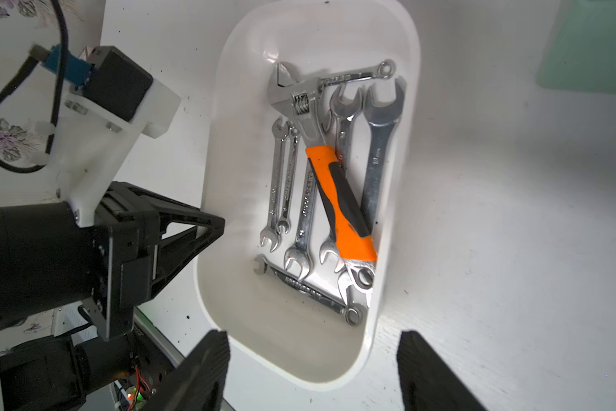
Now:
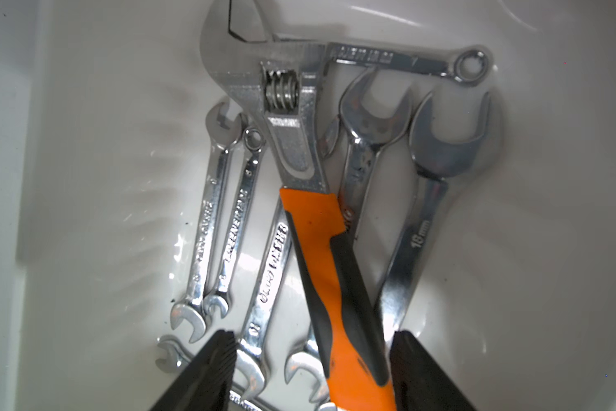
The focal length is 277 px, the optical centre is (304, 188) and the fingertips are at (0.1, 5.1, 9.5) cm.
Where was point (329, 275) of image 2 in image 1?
[330, 182]
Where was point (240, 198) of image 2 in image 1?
[290, 164]
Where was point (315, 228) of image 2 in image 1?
[321, 161]
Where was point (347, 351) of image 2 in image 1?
[343, 222]
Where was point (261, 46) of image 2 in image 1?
[291, 86]
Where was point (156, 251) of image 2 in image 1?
[252, 200]
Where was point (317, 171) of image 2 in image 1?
[321, 135]
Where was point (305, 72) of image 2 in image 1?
[310, 91]
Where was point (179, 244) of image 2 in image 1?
[262, 196]
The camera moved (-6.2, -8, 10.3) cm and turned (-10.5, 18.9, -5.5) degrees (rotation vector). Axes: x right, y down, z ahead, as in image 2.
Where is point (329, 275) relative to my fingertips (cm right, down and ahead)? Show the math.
In image 1: (330, 182)
Lens distortion: small
Corrected for the turn = (330, 182) rotated by (10.5, -18.9, 5.5) degrees = (240, 127)
Disparity in y = 127 - 275 = -148 px
Pixels from centre = 127 - 188 = -61 px
Depth = (focal length * move down - pixels from centre * move ahead) / disparity = (277 * (-8) - (-61) * 10.3) / (-148) = (-2216 - (-628.3)) / (-148) = -1587.7 / (-148) = 10.7 cm
Right of the camera: about 1.0 cm
Down from the camera: about 3.1 cm
From the fingertips = (right, down, depth) - fingertips = (1.0, 3.1, 10.7) - (0.1, 5.1, 9.5) = (0.9, -2.0, 1.2) cm
Between the fingers? no
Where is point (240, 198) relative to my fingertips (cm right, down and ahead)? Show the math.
In image 1: (290, 164)
Lens distortion: small
Corrected for the turn = (290, 164) rotated by (10.5, -18.9, 5.5) degrees = (196, 101)
Disparity in y = 101 - 198 = -97 px
Pixels from centre = 101 - 188 = -87 px
Depth = (focal length * move down - pixels from centre * move ahead) / disparity = (277 * (-8) - (-87) * 10.3) / (-97) = (-2216 - (-896.1)) / (-97) = -1319.9 / (-97) = 13.6 cm
Right of the camera = (x - centre x) * depth / focal length = (240 - 304) * 13.6 / 277 = -3.1 cm
Down from the camera = (y - centre y) * depth / focal length = (198 - 188) * 13.6 / 277 = 0.5 cm
From the fingertips = (right, down, depth) - fingertips = (-3.1, 0.5, 13.6) - (0.1, 5.1, 9.5) = (-3.2, -4.6, 4.1) cm
Between the fingers? no
